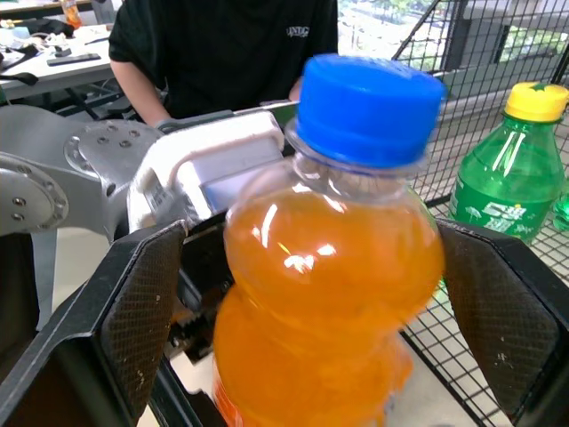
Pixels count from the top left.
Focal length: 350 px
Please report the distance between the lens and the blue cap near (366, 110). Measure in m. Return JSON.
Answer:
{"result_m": 0.063}
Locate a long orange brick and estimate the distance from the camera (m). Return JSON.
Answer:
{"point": null, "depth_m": null}
